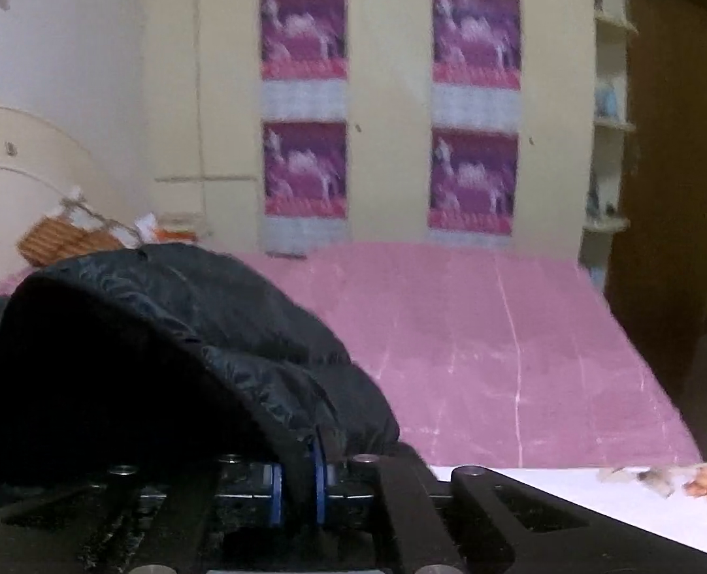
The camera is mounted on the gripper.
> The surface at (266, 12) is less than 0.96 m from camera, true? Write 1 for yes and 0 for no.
0
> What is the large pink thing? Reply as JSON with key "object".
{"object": "bed cover"}
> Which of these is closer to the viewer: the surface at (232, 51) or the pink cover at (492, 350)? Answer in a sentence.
That's the pink cover at (492, 350).
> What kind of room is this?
A bedroom
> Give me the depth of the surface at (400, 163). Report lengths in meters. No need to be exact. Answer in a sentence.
The depth is 2.1 m.
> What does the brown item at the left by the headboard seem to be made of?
It seems to be made of a woven material, like wicker.
